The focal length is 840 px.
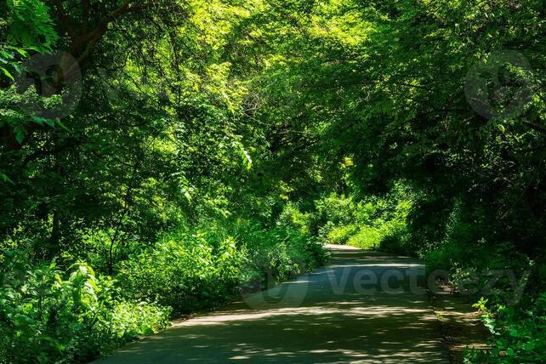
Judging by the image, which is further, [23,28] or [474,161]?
[474,161]

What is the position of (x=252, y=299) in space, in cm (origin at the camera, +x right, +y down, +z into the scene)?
(-47, 280, 2062)

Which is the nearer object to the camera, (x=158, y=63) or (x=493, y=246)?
(x=493, y=246)

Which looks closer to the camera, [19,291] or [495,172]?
[19,291]

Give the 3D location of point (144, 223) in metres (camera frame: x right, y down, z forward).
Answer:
(-2.18, 0.68, 14.69)

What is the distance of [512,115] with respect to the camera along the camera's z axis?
10.7 metres

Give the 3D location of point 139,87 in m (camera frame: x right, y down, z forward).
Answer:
(-2.24, -1.62, 14.39)

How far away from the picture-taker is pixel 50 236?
1417 centimetres

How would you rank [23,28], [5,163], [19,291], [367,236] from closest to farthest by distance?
1. [23,28]
2. [19,291]
3. [5,163]
4. [367,236]

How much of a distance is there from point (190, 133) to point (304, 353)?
4.66 meters

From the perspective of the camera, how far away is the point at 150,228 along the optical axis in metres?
15.1

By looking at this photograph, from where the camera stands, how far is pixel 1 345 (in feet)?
30.4

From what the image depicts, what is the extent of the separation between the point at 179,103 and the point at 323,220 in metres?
40.9

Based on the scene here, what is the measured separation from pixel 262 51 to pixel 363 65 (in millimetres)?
5704

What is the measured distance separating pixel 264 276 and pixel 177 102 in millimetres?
10122

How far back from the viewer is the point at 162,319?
49.9 feet

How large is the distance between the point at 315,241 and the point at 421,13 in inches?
964

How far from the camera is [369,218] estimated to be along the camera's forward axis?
2316 centimetres

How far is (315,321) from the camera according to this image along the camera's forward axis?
16350mm

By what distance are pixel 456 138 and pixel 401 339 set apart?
3.63 meters

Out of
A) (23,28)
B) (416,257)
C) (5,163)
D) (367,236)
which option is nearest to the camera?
(23,28)

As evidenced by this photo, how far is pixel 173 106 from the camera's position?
48.6 ft

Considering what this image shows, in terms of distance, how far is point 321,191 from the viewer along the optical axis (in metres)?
25.5
